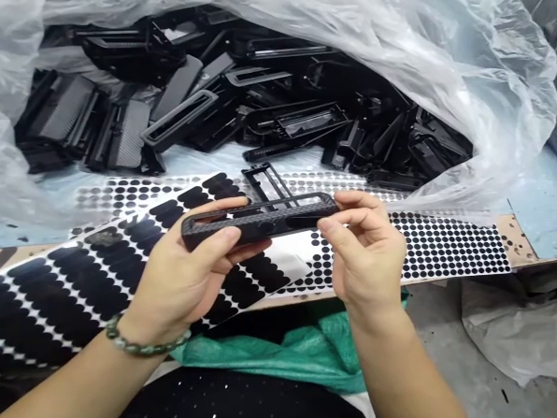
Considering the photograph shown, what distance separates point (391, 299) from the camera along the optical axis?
22.9 centimetres

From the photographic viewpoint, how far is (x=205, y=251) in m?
0.229

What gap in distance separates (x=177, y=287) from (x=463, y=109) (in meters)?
0.510

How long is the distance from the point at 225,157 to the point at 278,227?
0.867 ft

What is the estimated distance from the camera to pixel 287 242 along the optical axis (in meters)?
0.397

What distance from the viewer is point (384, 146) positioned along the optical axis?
445 millimetres

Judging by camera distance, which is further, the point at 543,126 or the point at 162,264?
the point at 543,126

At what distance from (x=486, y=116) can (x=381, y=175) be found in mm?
213

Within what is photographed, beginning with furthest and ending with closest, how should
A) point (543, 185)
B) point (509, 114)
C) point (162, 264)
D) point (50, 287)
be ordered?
1. point (543, 185)
2. point (509, 114)
3. point (50, 287)
4. point (162, 264)

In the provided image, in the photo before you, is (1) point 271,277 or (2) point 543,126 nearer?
(1) point 271,277

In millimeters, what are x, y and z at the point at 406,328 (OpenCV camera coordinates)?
(107, 132, 244)

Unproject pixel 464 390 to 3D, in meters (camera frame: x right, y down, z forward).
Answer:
(0.686, 0.894, 1.071)

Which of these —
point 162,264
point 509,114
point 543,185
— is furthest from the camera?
point 543,185

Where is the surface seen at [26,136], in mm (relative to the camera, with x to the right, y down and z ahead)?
(-307, -121, 415)

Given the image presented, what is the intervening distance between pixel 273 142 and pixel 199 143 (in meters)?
0.107

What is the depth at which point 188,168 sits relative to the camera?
0.449 m

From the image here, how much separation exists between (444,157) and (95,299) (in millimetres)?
536

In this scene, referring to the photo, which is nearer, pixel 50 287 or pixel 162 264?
pixel 162 264

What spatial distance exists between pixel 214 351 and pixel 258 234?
0.286 metres

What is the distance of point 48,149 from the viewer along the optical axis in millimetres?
416

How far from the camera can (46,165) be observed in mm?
421

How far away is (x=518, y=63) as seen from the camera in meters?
0.435

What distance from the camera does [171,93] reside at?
414mm
